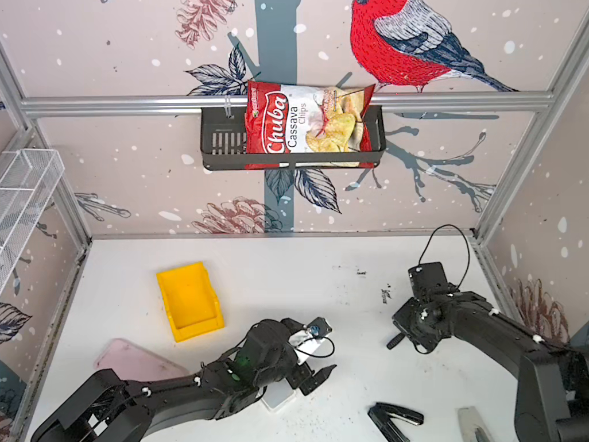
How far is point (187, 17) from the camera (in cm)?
84.2
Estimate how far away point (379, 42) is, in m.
0.884
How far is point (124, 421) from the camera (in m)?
0.456
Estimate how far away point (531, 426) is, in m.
0.494
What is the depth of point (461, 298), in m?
0.694
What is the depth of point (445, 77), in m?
0.932
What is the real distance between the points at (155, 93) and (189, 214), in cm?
38.6
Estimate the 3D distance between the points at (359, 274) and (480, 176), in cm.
41.3
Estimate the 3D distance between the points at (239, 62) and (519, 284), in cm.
89.9
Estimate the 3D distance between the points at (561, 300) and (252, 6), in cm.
93.8
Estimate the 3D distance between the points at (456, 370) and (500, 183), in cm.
53.5
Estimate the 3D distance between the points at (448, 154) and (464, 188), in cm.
13.8
